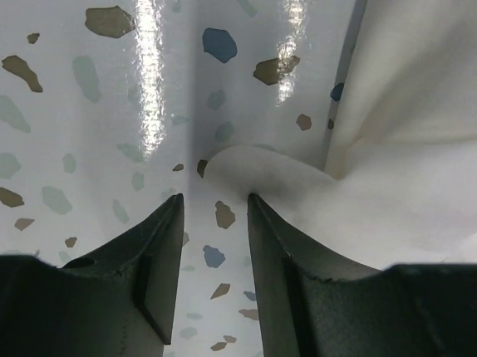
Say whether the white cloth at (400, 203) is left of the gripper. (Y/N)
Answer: N
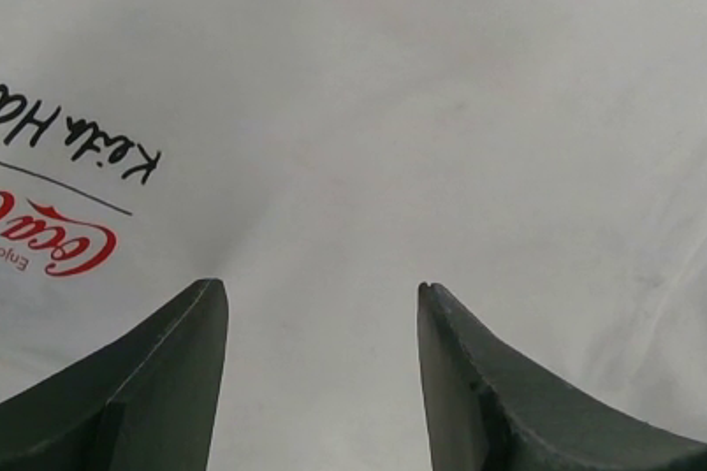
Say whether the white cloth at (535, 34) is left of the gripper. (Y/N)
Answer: N
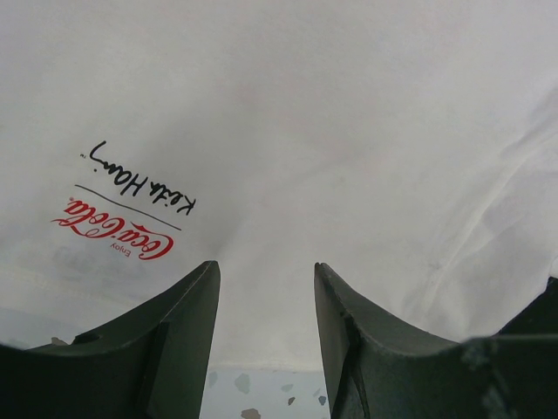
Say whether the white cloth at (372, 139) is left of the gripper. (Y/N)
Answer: N
